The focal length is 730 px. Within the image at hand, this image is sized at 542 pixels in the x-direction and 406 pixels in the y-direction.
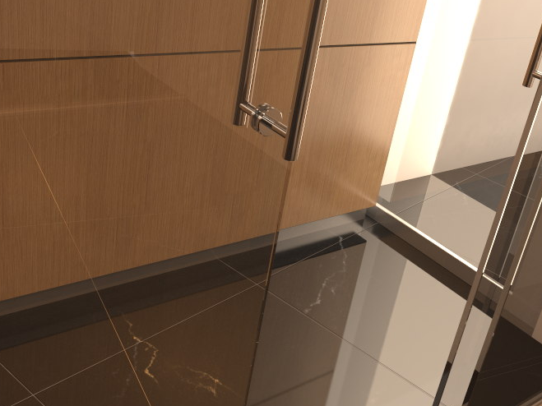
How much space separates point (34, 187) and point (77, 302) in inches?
8.4

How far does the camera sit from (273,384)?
2.48m

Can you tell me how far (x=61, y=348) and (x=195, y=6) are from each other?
1.77ft

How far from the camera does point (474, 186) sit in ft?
10.3

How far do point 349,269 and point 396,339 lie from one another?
0.48 m

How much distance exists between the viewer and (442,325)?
9.61ft

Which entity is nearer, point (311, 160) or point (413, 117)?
point (311, 160)

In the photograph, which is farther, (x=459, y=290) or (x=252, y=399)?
(x=459, y=290)

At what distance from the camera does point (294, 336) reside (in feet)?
8.92

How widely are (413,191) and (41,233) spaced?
2609 mm

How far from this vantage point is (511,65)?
9.43 feet

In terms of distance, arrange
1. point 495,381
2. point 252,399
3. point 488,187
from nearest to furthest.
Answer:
1. point 495,381
2. point 252,399
3. point 488,187

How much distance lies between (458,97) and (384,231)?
788 millimetres

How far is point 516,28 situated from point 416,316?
4.03 ft

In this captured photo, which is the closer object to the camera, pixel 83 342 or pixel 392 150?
pixel 83 342

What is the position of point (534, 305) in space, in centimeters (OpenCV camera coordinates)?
(77, 30, 211)

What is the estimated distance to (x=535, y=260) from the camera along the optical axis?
1.97 meters

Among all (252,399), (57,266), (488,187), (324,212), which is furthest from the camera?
(324,212)

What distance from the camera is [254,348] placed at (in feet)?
4.63

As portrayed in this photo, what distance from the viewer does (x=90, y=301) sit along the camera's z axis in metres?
1.11

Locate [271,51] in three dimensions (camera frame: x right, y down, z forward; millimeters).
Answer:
(0, -228, 1091)

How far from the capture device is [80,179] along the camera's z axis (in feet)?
3.27

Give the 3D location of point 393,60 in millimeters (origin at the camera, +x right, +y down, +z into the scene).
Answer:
(534, -622, 3135)
